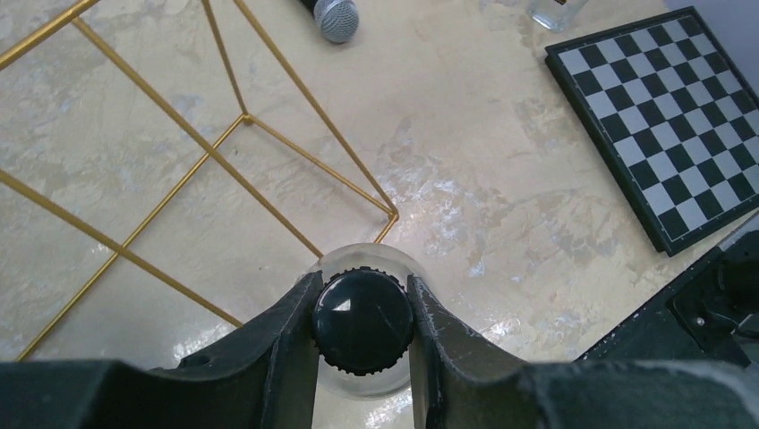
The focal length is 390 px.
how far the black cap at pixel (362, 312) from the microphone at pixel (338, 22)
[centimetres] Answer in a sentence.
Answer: I get 42.0 cm.
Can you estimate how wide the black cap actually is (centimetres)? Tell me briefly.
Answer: About 2.8 cm across.
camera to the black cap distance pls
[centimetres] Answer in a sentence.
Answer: It's roughly 10.8 cm from the lens.
